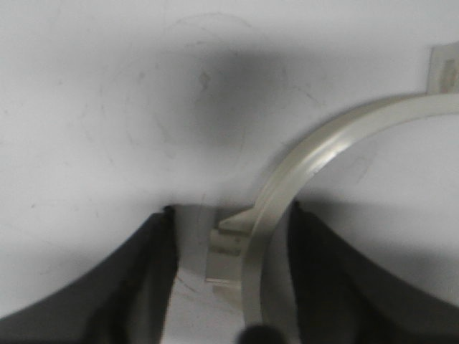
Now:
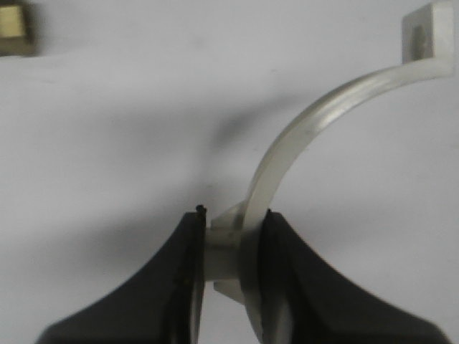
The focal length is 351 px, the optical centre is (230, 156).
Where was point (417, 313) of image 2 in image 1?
out of view
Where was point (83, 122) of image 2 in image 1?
out of view
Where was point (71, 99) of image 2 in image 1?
out of view
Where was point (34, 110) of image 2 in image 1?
out of view
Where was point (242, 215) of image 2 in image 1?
moved
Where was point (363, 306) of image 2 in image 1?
on the gripper
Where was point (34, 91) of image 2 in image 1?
out of view
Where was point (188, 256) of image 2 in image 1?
on the gripper
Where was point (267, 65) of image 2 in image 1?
out of view
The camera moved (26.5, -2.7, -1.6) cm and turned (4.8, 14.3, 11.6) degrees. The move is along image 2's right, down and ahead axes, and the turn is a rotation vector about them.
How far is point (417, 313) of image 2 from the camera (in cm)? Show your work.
In image 1: out of view, so can't triangulate
Depth ≈ 23.5 cm
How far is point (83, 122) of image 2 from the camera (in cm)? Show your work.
In image 1: out of view, so can't triangulate
Depth ≈ 18.6 cm
